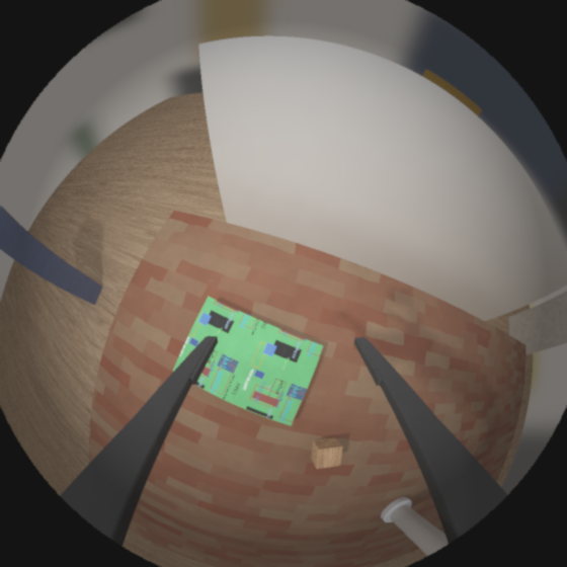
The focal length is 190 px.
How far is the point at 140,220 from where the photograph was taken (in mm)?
1141

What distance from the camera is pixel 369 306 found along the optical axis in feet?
1.26

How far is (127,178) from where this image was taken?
4.361ft

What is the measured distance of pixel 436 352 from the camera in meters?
0.35

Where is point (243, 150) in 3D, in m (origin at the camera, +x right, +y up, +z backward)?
(-0.119, 0.396, -0.467)

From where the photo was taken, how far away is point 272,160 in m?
0.48

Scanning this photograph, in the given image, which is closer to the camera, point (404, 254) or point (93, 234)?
point (404, 254)

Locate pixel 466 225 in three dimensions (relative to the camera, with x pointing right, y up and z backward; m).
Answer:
(0.586, 0.187, -0.395)

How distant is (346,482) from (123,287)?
1.44m

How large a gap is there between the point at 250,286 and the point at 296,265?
0.10 metres

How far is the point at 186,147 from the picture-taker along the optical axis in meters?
1.54

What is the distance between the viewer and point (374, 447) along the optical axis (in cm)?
26.8

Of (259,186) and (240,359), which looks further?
(259,186)

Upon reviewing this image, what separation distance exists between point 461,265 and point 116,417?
120.0 centimetres

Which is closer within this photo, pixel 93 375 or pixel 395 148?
pixel 395 148

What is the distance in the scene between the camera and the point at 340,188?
50.5 cm

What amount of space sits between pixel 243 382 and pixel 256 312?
0.434ft
